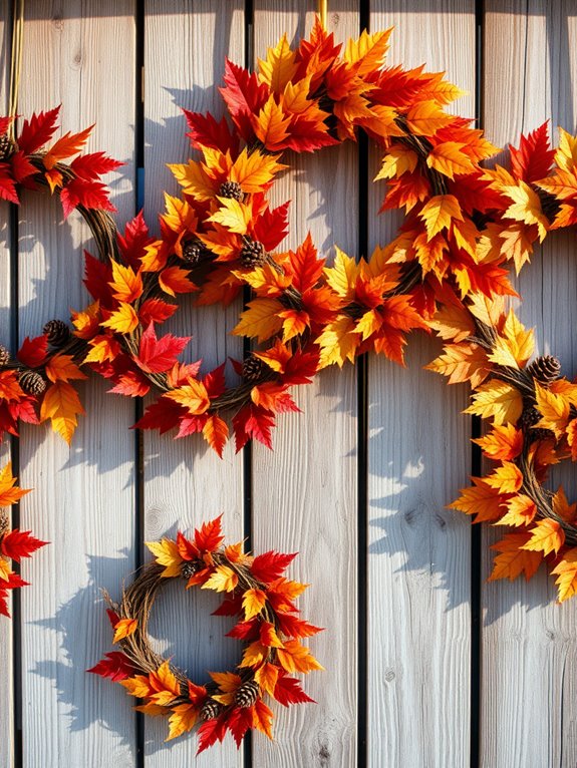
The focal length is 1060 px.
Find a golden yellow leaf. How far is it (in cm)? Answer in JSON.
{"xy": [278, 65], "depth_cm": 131.8}
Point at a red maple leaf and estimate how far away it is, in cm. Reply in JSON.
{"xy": [113, 667], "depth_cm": 134.5}
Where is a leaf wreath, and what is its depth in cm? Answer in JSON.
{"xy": [251, 628], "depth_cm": 132.6}
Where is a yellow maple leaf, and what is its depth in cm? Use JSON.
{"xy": [61, 409], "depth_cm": 134.4}
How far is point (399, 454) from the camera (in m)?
1.36
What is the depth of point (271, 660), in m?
1.33
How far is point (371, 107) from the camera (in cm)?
130.5
